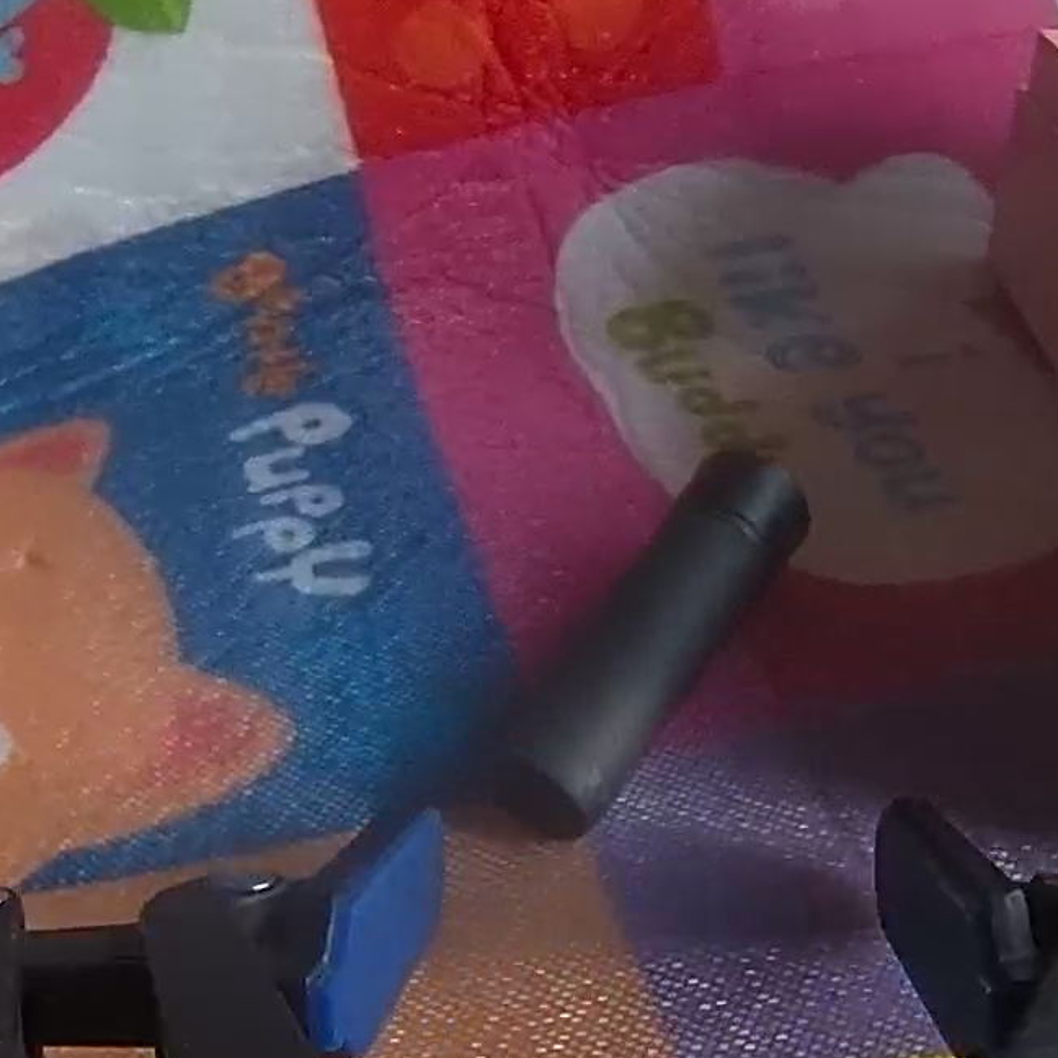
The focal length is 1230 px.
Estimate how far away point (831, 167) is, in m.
0.31
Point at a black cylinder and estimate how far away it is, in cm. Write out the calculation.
Position in the image: (647, 639)
Edge pixels: (598, 606), (694, 677)
Apparent size = sqrt((694 - 598)**2 + (677 - 606)**2) = 119 px
Actual size ~ 1.9 cm
Distance from the camera = focal length * actual size / apparent size = 1230 * 1.9 / 119 = 19.6 cm
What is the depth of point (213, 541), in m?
0.22
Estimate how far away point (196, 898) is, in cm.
9.5
